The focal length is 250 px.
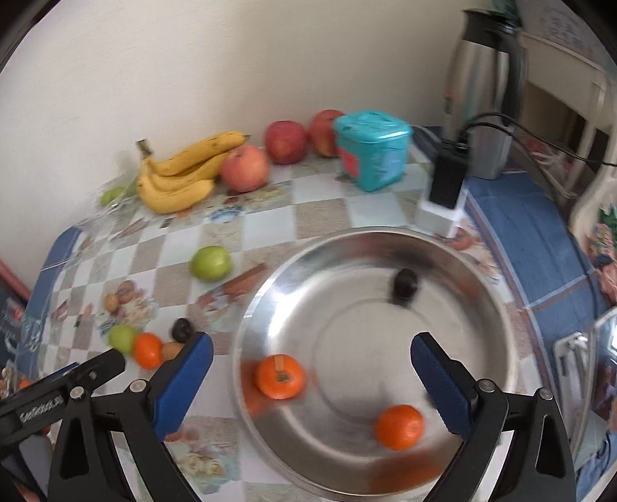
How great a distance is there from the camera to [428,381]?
3.31 inches

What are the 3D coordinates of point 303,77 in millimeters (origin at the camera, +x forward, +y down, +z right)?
(347, -301, -10)

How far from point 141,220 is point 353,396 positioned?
443mm

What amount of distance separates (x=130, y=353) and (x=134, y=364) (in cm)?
2.8

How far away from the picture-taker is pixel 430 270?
0.698 ft

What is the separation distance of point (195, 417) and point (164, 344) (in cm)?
7.8

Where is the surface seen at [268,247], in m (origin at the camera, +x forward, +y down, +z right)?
(0.277, -0.004, -0.046)

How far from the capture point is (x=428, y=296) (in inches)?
8.16

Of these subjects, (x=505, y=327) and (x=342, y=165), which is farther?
(x=342, y=165)

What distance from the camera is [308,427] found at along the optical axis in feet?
0.52

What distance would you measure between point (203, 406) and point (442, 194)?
31.5cm

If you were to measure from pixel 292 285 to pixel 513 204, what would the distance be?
0.33m

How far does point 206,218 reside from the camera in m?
0.33

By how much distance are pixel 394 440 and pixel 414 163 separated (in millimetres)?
357

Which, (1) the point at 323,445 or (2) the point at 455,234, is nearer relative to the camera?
(1) the point at 323,445

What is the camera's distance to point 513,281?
196mm

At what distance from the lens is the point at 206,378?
0.19m

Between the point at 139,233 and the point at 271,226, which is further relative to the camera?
the point at 139,233

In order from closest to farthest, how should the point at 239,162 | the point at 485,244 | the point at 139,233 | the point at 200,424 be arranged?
1. the point at 200,424
2. the point at 485,244
3. the point at 239,162
4. the point at 139,233

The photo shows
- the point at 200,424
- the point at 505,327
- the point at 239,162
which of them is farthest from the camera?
the point at 239,162

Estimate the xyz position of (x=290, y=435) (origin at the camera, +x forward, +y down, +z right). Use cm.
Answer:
(14.8, 14.0, -1.4)

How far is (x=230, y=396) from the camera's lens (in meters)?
0.18

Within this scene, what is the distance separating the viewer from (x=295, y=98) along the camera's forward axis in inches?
14.82
